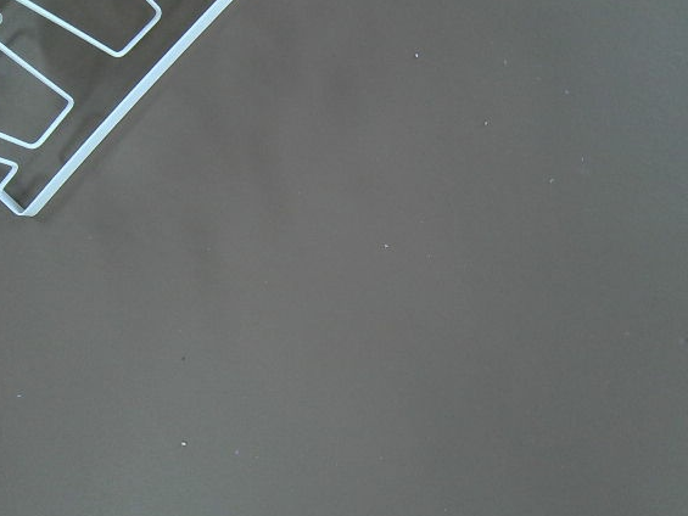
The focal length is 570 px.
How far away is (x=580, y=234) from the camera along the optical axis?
1.289 feet

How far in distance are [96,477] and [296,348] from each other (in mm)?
174

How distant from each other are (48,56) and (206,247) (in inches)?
6.94

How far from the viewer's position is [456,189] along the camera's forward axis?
1.295ft

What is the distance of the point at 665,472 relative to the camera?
0.395 meters

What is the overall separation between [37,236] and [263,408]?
204mm

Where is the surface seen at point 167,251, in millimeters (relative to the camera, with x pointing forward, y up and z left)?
(401, 5, 125)

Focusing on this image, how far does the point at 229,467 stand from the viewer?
403 millimetres

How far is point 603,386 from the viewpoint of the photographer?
15.54 inches

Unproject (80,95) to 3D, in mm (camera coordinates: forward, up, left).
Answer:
(401, 115, 186)

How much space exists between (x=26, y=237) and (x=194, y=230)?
12.2 centimetres

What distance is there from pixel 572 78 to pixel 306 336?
0.256 metres

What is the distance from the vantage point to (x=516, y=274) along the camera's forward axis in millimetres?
395

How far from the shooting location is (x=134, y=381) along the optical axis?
1.326 ft

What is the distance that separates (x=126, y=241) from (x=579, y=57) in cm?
34.0

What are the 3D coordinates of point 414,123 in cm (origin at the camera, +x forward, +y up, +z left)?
(39.5, 9.3, -4.9)

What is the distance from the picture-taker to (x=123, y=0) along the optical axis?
1.306 feet

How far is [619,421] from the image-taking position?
39.5 centimetres
